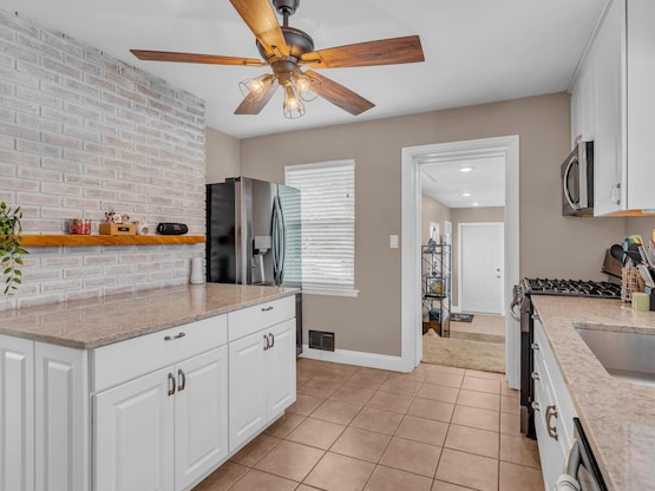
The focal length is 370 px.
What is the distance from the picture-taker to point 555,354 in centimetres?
119

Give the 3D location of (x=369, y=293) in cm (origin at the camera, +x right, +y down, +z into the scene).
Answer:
(41, 46, 354)

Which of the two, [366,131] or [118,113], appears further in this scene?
[366,131]

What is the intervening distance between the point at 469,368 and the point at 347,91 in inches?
110

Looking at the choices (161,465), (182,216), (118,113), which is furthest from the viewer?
(182,216)

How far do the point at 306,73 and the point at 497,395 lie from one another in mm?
2702

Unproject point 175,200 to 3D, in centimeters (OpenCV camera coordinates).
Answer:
(-115, -35, 286)

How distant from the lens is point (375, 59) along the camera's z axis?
1626 millimetres

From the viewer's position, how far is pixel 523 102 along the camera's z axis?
115 inches

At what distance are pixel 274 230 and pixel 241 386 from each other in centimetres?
158

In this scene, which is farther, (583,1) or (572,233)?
(572,233)

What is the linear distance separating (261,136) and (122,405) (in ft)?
10.4

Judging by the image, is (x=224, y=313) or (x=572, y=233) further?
(x=572, y=233)

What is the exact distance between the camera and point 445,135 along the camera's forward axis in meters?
3.20

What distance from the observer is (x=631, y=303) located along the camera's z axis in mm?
1884

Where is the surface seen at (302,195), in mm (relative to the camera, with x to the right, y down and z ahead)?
(-252, -524, 3878)

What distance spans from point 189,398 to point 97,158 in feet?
5.14

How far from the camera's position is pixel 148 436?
1.56 meters

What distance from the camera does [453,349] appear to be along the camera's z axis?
161 inches

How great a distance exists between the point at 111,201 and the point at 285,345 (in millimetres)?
1432

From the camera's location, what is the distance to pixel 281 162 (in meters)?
3.96

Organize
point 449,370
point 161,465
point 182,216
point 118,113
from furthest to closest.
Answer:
1. point 449,370
2. point 182,216
3. point 118,113
4. point 161,465

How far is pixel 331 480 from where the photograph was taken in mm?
1912
